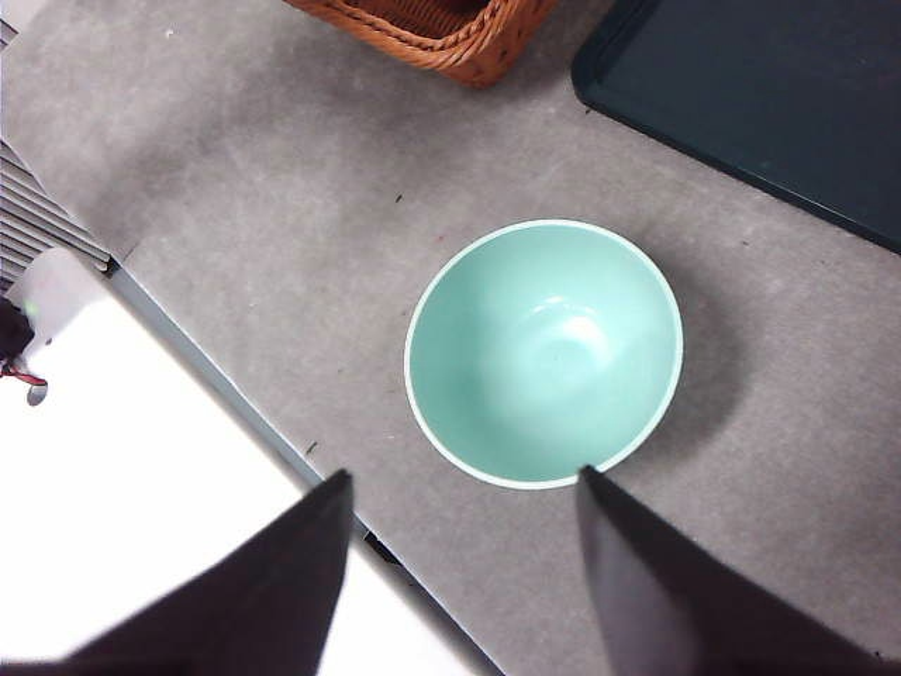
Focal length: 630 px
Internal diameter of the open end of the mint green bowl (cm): 11.4 centimeters
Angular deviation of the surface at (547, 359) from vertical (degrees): 86 degrees
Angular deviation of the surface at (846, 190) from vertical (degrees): 86 degrees
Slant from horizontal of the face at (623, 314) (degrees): 57 degrees
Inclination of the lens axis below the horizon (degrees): 62 degrees
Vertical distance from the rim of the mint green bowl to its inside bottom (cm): 5.5 centimeters
